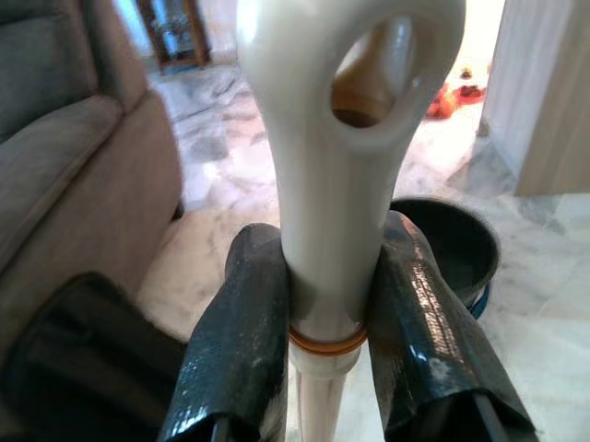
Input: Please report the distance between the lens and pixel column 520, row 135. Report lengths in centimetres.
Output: 116.9 cm
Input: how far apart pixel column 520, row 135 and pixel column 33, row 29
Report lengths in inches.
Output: 52.1 in
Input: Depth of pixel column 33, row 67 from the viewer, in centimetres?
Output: 84.5 cm
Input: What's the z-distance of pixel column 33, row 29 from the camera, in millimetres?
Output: 833 mm
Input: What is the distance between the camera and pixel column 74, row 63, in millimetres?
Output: 878 mm
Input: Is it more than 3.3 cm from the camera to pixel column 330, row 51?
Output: Yes
